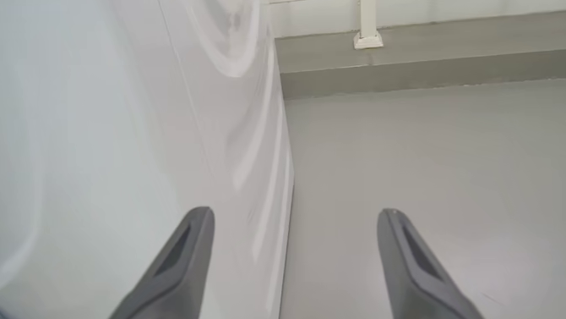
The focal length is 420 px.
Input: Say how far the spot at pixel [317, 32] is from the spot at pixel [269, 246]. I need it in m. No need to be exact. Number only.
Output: 0.87
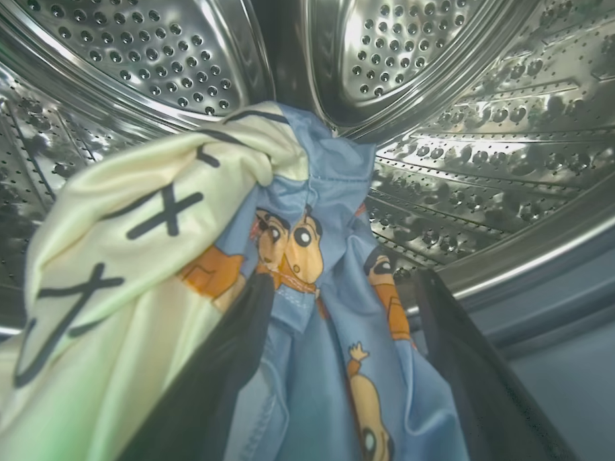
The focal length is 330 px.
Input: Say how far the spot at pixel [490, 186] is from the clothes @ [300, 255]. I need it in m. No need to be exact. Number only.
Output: 0.20
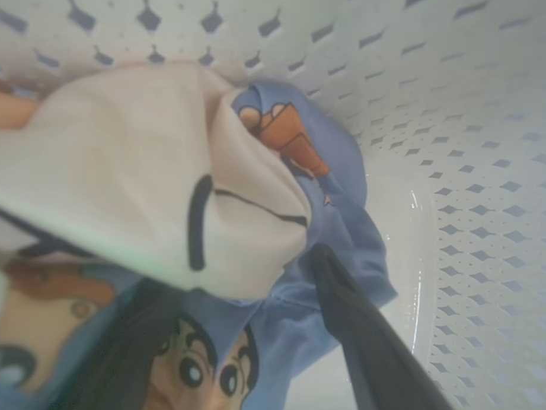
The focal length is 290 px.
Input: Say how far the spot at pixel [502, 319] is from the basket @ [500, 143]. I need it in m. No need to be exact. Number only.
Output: 0.09
